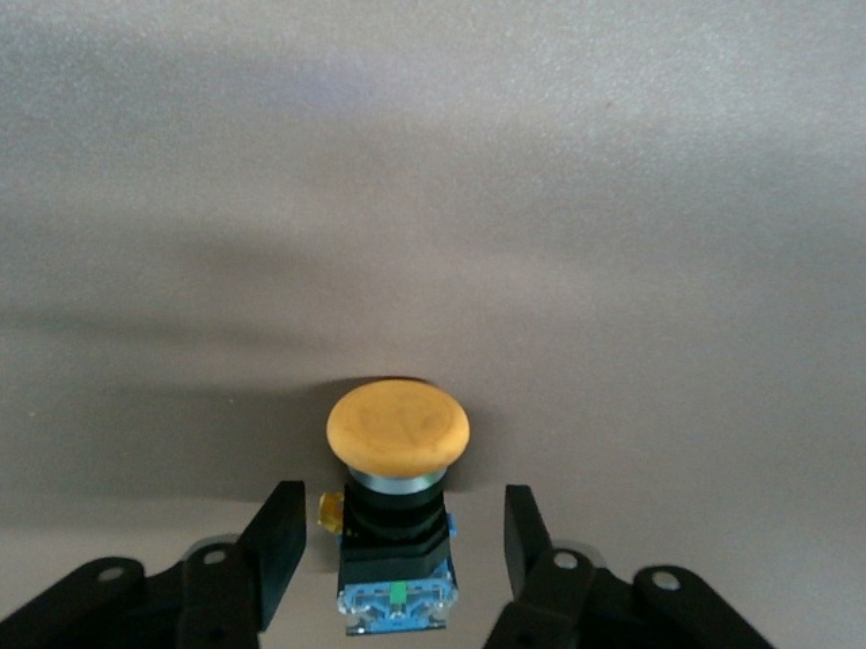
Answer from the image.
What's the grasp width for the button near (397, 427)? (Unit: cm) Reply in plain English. The button near (397, 427) has a width of 3.8 cm.
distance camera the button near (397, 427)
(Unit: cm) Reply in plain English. The camera is separated from the button near (397, 427) by 13.7 cm.
